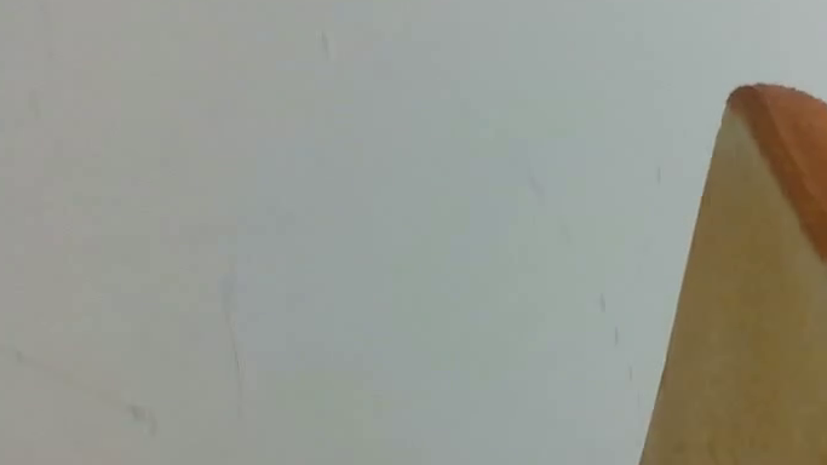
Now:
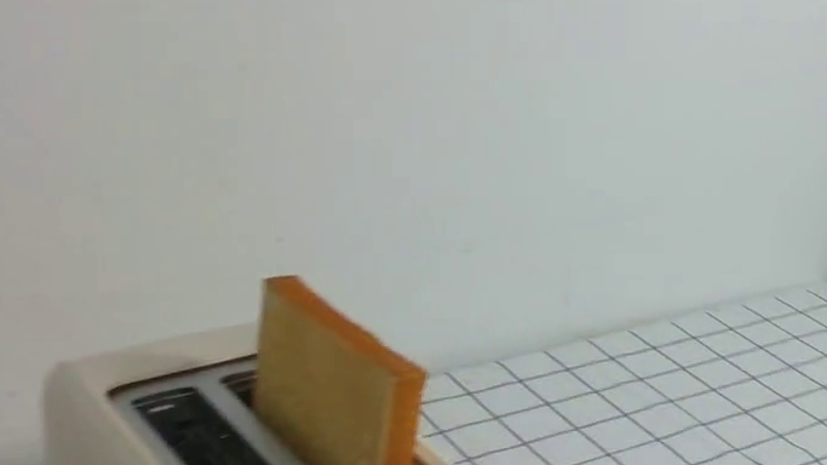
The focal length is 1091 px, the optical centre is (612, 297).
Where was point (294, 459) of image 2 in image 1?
out of view
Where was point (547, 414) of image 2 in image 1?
out of view
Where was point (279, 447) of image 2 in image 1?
out of view
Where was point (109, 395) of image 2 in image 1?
out of view
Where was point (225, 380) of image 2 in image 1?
out of view
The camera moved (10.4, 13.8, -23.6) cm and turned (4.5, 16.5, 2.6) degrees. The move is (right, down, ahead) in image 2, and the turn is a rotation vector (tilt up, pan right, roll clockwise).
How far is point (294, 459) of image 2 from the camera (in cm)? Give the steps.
In image 1: out of view, so can't triangulate
Estimated depth ≈ 48.7 cm
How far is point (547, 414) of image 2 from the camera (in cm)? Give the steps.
In image 1: out of view, so can't triangulate
Estimated depth ≈ 85.5 cm
